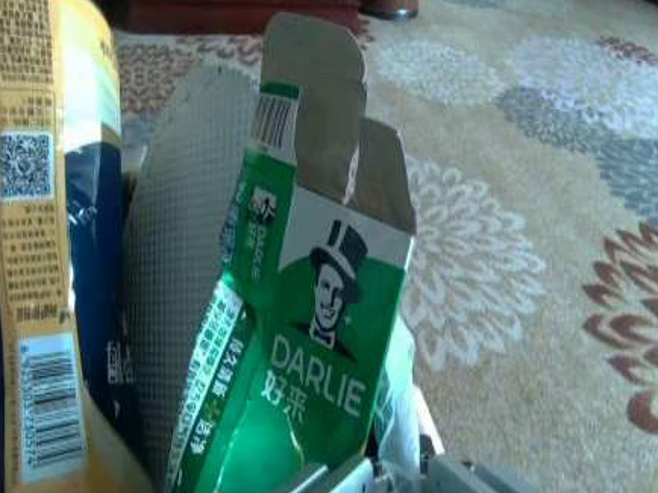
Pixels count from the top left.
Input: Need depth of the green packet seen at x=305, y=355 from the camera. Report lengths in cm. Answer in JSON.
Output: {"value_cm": 14.6}
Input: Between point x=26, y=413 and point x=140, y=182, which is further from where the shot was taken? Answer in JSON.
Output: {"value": "point x=140, y=182"}
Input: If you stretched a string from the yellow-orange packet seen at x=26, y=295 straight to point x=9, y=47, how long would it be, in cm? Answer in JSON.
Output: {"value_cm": 6.3}
